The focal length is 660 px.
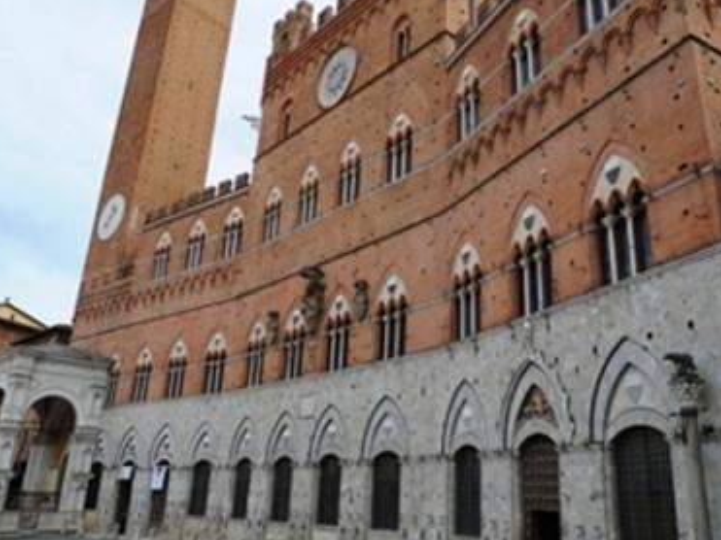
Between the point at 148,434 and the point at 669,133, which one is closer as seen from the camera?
the point at 669,133

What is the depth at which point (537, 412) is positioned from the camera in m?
14.1

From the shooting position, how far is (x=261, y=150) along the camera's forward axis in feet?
98.3

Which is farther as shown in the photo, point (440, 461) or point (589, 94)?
point (440, 461)

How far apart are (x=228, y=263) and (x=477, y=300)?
53.3ft

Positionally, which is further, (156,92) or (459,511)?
(156,92)

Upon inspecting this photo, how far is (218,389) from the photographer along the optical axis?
2856cm

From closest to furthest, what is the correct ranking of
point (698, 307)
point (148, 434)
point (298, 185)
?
point (698, 307) < point (298, 185) < point (148, 434)

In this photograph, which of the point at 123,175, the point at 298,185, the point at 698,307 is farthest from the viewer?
the point at 123,175

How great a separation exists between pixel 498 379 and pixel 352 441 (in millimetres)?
6475

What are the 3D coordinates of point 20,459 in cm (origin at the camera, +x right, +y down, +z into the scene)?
(-1859, 1040, 4088)

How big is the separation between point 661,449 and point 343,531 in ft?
37.4

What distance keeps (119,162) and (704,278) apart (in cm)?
3608

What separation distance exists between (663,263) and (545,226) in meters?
3.76

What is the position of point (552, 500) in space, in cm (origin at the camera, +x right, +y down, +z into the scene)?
(403, 476, 1362)

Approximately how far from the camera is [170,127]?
3933cm

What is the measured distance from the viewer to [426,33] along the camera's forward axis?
2158cm

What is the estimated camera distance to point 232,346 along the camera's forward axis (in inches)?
1113

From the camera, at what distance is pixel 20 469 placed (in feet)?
136

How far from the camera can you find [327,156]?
25.4m

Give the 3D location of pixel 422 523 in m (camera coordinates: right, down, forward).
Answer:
(1.66, 6.36, 17.09)

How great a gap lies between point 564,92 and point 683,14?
3.53m

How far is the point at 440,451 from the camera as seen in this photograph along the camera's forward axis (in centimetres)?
1688
